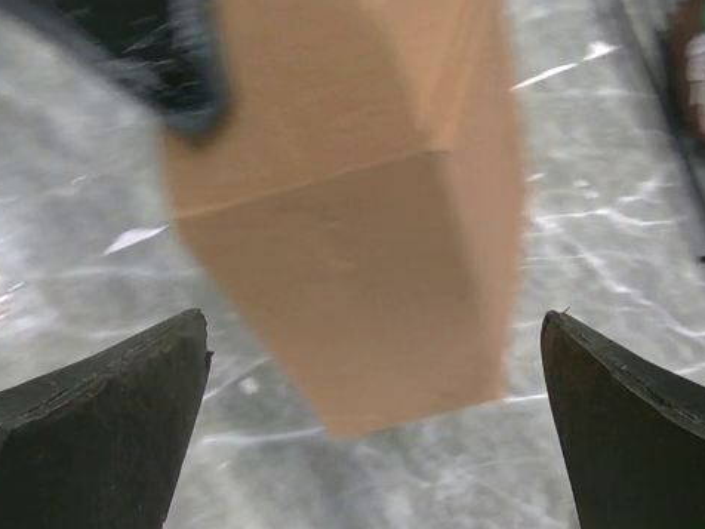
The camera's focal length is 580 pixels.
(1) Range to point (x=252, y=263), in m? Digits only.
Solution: 0.135
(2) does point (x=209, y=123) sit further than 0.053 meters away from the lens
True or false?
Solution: True.
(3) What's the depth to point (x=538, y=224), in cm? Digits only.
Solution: 33.8
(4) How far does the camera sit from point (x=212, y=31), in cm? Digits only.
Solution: 10.0
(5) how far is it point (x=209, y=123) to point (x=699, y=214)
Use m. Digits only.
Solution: 0.372
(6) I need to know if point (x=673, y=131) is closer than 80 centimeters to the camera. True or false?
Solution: True.
